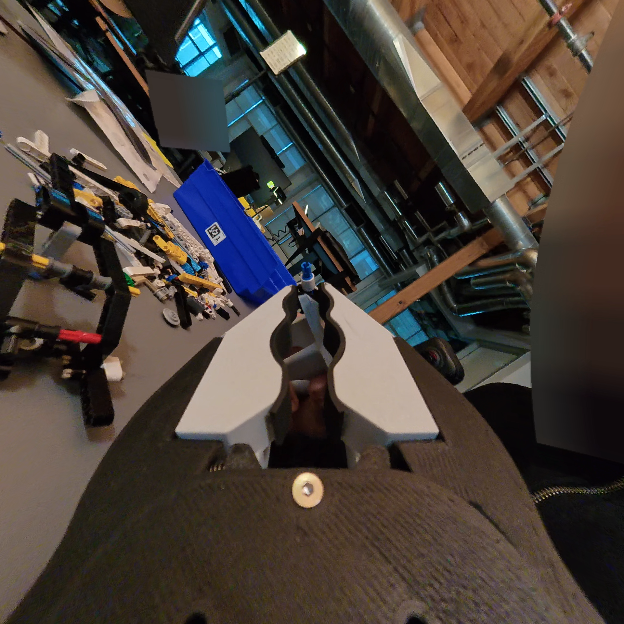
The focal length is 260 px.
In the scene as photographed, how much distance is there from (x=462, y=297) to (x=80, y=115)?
4.41 m

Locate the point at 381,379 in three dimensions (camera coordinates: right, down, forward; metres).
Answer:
(0.021, 0.020, 0.079)

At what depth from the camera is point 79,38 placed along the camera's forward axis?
3.51 meters

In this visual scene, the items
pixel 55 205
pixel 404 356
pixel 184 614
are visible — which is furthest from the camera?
pixel 55 205

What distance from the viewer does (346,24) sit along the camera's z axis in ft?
8.31

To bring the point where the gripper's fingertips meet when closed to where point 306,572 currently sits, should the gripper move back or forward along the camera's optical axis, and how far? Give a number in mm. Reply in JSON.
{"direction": "back", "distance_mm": 112}

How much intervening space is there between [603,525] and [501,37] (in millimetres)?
3605

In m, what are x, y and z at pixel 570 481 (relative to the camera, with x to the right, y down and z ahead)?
(0.182, 0.119, 0.184)

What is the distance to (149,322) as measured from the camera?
216 millimetres

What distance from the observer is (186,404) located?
71 millimetres

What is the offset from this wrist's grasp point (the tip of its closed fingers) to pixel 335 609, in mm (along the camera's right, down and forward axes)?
(3, 57, -115)

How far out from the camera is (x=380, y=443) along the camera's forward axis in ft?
0.21

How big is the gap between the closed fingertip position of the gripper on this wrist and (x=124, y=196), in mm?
277

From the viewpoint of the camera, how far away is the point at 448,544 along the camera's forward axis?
44mm

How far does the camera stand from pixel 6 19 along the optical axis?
0.35m

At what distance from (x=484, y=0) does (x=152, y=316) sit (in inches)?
144.67

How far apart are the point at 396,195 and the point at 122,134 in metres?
4.99

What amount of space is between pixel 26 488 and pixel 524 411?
0.35 meters

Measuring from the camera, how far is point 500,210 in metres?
2.42

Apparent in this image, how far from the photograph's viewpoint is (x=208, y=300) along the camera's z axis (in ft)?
1.11

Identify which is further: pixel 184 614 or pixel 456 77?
pixel 456 77

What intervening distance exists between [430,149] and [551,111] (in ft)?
3.15

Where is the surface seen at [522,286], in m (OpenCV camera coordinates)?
(1.975, -0.236, 2.457)

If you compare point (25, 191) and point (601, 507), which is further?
point (25, 191)

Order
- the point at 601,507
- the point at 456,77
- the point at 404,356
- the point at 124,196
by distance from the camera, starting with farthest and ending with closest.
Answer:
1. the point at 456,77
2. the point at 124,196
3. the point at 601,507
4. the point at 404,356

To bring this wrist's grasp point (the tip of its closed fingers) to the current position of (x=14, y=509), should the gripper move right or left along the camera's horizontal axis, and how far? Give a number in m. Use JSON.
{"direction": "left", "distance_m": 0.101}

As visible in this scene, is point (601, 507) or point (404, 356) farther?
point (601, 507)
